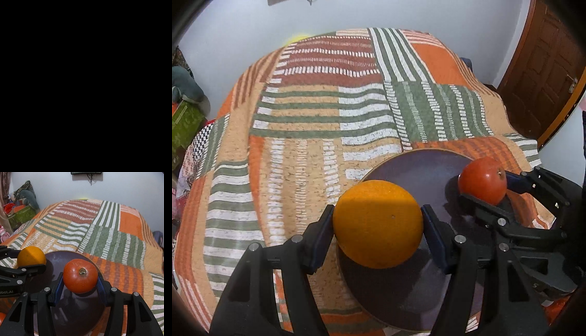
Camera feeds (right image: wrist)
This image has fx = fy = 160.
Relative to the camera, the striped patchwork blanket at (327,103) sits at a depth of 0.208 m.
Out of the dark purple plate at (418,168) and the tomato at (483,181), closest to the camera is the tomato.
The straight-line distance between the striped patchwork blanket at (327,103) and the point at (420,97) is 0.153 m.
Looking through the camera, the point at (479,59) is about 1.132 m away.
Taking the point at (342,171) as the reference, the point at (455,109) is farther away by 0.079 m.
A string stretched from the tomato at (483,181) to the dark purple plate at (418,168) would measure 0.070 m.
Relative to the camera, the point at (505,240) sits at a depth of 0.072 m.
